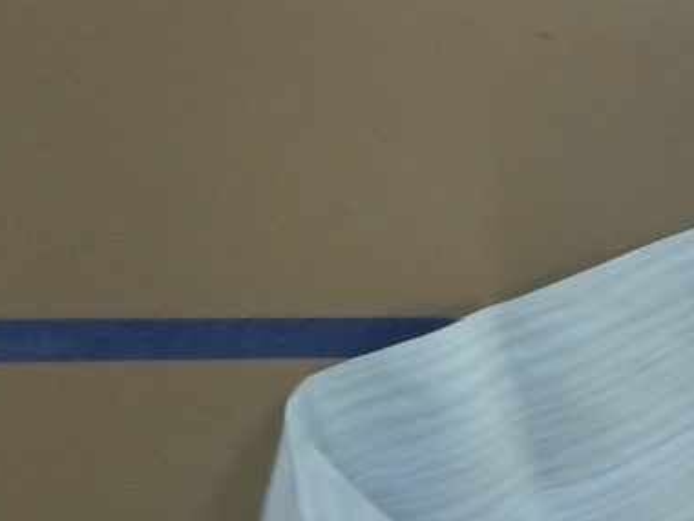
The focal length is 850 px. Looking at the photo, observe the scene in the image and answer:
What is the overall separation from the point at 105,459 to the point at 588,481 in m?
0.118

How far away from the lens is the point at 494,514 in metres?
0.213

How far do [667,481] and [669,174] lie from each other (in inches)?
3.20

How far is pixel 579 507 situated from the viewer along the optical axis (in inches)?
8.49

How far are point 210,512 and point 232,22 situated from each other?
120 mm

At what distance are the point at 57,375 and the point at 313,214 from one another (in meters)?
0.070

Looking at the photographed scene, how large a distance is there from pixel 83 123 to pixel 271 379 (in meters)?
0.077

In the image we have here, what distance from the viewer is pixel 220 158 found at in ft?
0.697

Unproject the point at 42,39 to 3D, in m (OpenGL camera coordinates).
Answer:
(-0.073, 0.054, -0.209)

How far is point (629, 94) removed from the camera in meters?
0.225

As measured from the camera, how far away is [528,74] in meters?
0.222

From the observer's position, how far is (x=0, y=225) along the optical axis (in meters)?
0.206

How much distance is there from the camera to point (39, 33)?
20.9 centimetres

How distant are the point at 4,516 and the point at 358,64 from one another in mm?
135

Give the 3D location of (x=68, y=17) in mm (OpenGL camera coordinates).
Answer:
(-68, 59, -210)

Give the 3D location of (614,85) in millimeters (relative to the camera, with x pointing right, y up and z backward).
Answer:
(73, 48, -225)

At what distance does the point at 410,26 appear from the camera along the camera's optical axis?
0.720 feet

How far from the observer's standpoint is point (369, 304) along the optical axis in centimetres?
21.5
